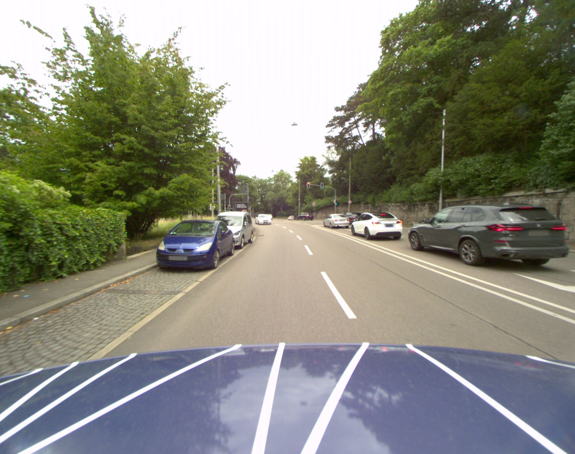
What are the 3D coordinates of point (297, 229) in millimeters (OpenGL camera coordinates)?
(1100, -188, -26785)

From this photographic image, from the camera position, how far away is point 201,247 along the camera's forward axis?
6951 millimetres

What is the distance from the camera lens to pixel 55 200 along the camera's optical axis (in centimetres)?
548

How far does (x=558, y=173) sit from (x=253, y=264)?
1342cm

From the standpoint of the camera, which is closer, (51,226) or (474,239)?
(51,226)

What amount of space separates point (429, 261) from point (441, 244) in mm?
711

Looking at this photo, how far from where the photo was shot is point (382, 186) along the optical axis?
34696 mm

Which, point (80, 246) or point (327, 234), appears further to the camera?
point (327, 234)

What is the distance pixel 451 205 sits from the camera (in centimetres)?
1826

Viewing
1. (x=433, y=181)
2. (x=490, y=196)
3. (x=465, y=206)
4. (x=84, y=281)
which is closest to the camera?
(x=84, y=281)

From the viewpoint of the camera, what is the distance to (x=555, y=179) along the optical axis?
10823 mm

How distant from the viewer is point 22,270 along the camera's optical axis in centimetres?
470

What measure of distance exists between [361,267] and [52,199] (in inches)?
325

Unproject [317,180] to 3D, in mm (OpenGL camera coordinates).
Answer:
(6863, 10645, -56063)

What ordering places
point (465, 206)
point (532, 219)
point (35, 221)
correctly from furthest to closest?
point (465, 206) → point (532, 219) → point (35, 221)

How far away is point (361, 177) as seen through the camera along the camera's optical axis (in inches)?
1465

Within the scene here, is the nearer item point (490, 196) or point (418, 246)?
point (418, 246)

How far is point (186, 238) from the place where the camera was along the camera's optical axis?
7442mm

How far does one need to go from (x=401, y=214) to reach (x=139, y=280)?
83.5 feet

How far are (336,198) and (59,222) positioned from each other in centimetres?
4101

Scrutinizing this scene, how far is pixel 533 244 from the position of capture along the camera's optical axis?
6.17 metres

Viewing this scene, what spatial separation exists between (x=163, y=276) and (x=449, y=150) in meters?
23.6

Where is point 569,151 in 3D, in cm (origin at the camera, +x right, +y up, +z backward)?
(1134, 305, -1010)
